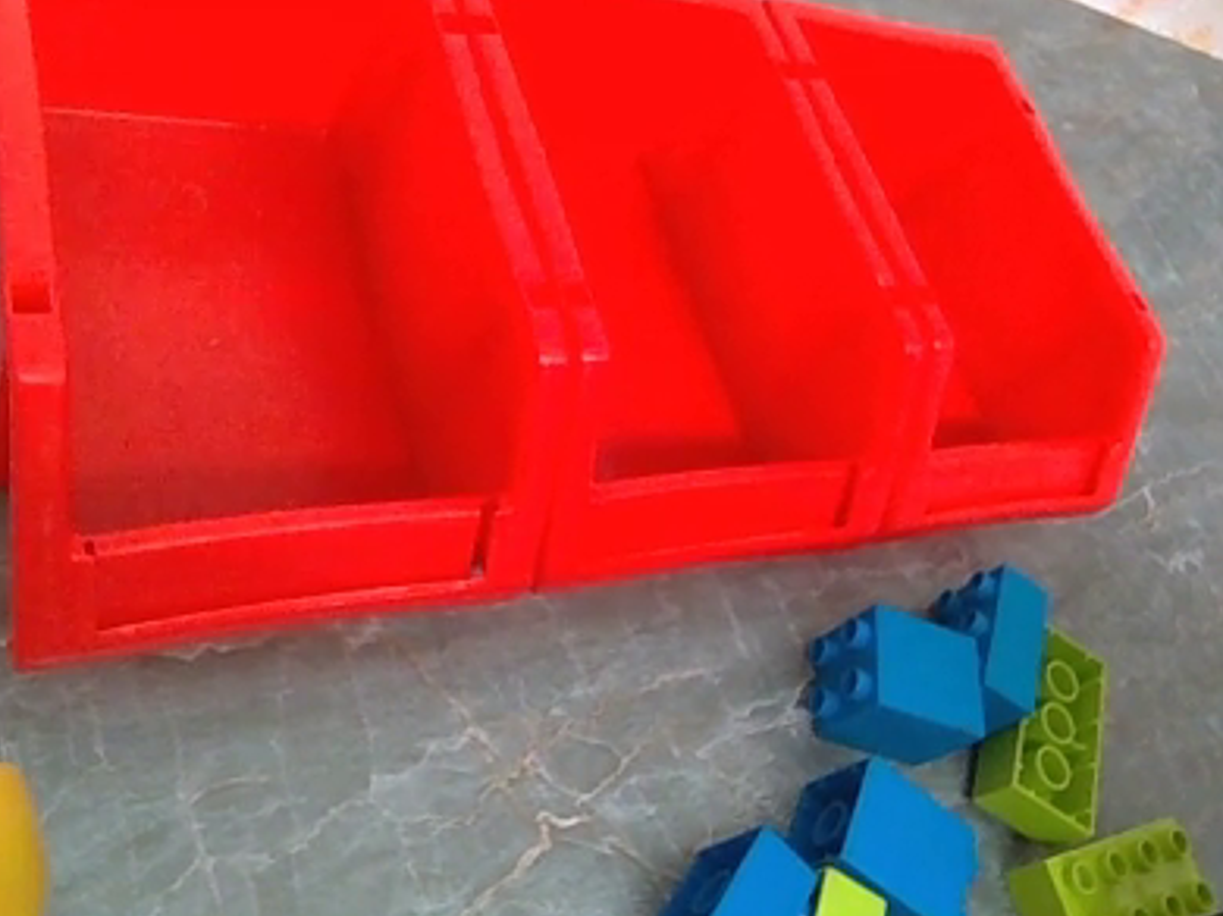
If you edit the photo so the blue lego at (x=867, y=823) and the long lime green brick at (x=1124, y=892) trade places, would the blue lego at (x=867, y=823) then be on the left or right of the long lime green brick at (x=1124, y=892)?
right

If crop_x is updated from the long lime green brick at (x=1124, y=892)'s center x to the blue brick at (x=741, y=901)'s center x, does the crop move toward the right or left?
left

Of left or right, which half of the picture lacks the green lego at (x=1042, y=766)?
left

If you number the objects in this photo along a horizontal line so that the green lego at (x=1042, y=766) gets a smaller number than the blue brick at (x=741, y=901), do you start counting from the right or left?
right

